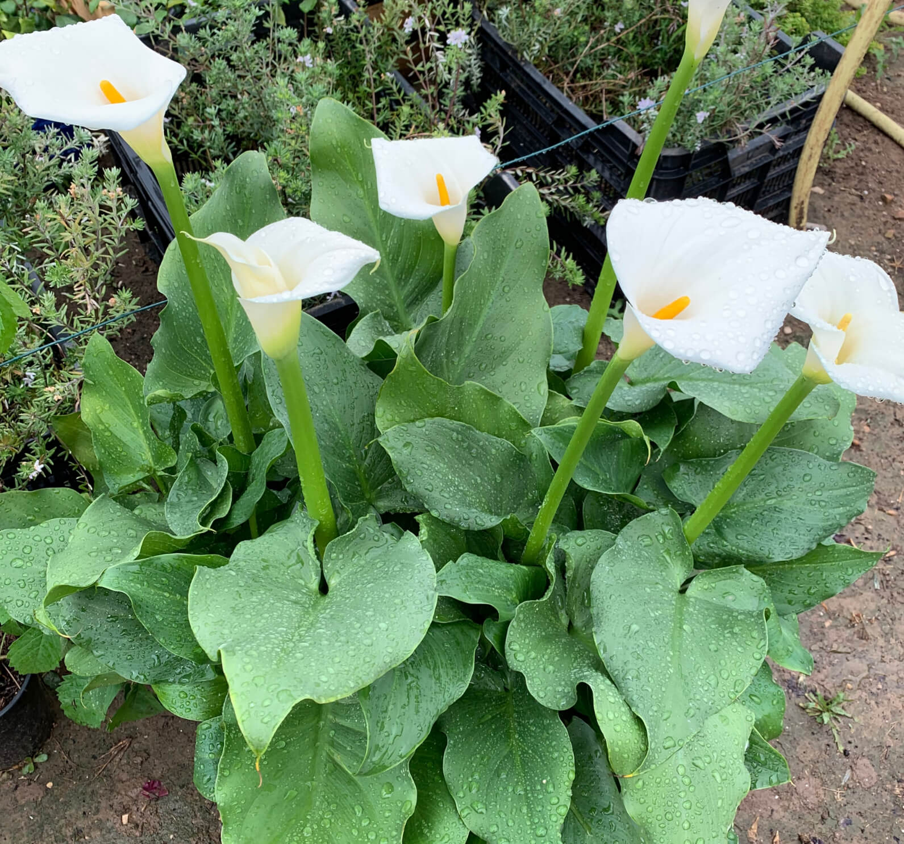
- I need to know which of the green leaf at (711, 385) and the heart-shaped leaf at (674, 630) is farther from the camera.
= green leaf
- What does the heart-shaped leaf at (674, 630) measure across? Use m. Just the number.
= 0.126
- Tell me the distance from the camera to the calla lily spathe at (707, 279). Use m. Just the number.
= 0.771
